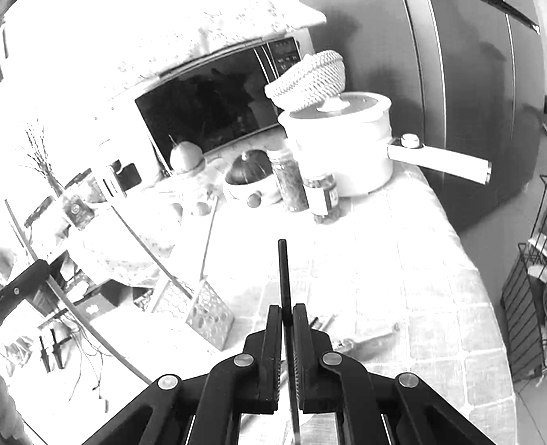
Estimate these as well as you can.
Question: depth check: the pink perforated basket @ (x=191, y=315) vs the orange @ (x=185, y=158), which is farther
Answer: The orange.

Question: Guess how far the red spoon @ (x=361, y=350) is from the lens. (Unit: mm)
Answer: 253 millimeters.

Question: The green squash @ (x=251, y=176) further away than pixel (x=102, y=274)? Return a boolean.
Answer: False

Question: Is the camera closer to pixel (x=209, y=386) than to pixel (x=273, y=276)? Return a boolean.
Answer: True

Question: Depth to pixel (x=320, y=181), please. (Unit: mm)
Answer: 410 millimeters.

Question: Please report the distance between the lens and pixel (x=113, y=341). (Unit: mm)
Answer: 786 millimeters.

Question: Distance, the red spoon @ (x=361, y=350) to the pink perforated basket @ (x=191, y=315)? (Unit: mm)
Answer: 213 millimeters.

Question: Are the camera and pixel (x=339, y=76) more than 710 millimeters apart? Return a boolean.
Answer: False

